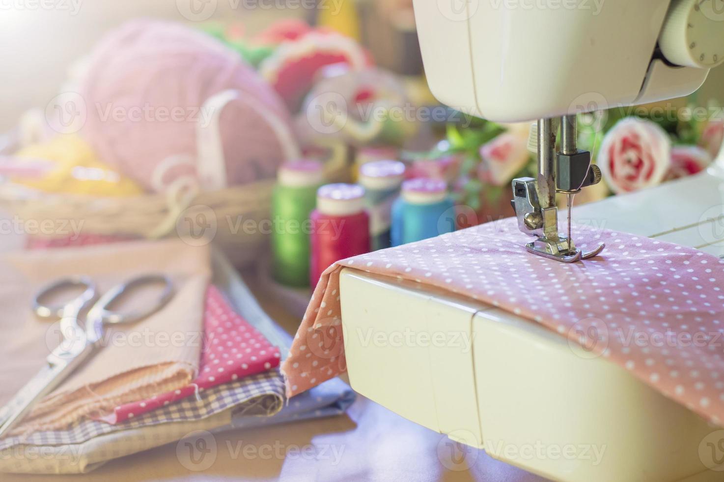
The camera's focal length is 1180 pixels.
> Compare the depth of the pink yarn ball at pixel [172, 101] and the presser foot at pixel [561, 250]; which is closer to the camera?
The presser foot.
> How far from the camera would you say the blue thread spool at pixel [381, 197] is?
58.5cm.
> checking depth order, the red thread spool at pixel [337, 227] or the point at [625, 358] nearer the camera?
The point at [625, 358].
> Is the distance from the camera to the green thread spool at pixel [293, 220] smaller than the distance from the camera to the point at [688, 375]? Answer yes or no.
No.
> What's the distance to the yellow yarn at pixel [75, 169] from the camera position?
59.0cm.
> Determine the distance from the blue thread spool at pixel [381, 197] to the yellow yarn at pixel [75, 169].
15.4cm.
